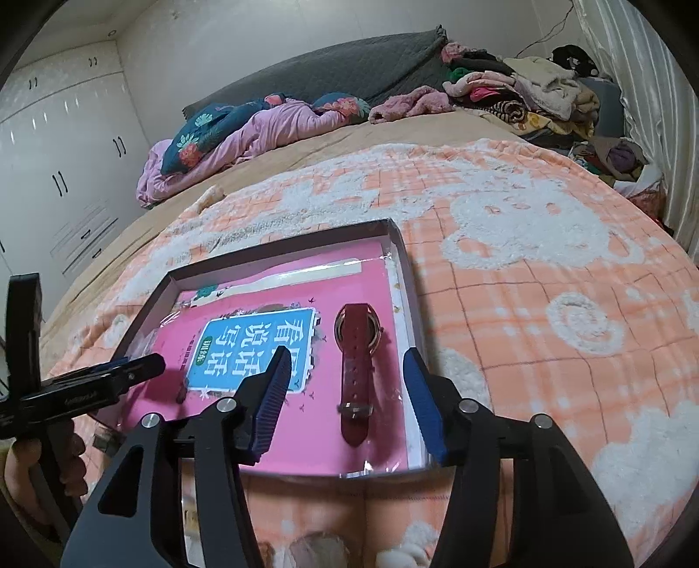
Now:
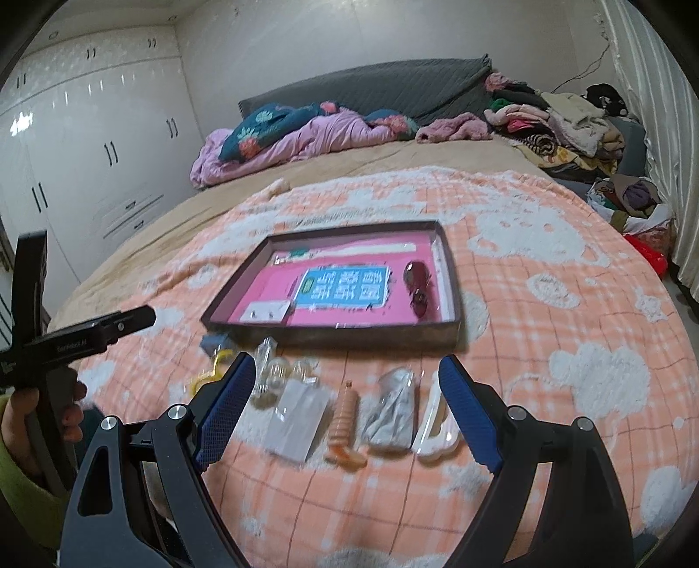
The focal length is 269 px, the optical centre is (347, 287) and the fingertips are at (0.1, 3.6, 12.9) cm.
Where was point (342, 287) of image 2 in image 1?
[244, 354]
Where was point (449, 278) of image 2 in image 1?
[413, 323]
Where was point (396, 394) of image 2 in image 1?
out of view
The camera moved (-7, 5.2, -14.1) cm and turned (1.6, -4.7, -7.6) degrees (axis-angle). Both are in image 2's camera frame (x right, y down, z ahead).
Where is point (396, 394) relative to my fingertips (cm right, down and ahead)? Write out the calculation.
In image 1: out of view, so can't triangulate
Depth ≈ 20.6 cm
Right of the camera ≈ 4.1 cm
Down from the camera ≈ 8.8 cm
From the fingertips = (right, down, depth) - fingertips = (4.1, 8.8, 20.6) - (0.1, 3.6, 12.9) = (4.0, 5.2, 7.7) cm
Is that point where the fingertips would close? no
